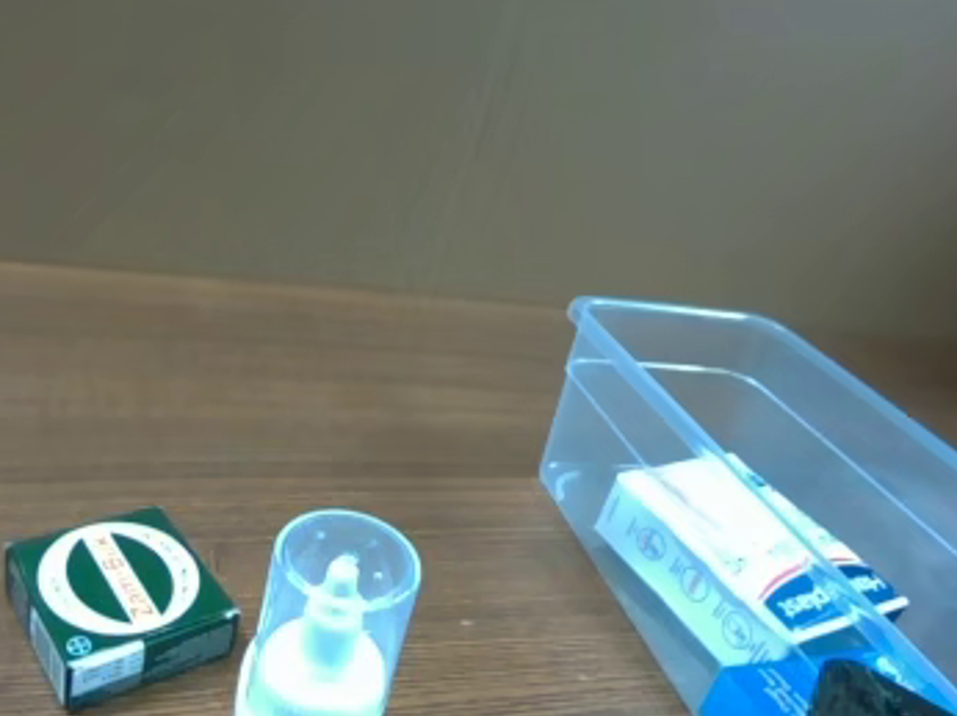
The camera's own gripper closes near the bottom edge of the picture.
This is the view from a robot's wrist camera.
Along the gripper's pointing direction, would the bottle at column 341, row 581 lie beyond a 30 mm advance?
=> yes
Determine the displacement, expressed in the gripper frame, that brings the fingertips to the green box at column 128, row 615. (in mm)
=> 85 mm to the left, 134 mm down, 171 mm forward
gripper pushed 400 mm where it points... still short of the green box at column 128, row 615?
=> no
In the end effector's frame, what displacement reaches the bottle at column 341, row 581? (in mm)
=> 6 mm to the left, 40 mm down, 71 mm forward
